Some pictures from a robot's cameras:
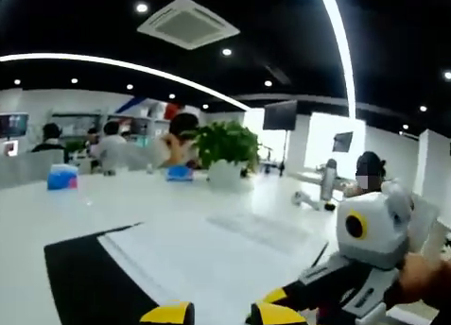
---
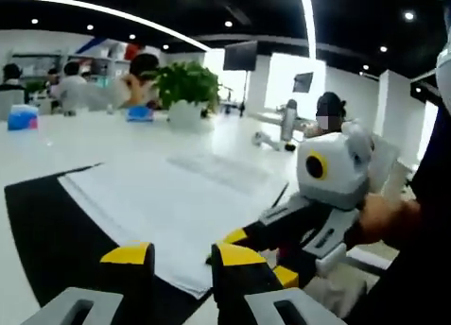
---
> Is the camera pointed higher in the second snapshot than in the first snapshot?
no
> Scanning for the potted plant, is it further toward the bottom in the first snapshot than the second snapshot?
yes
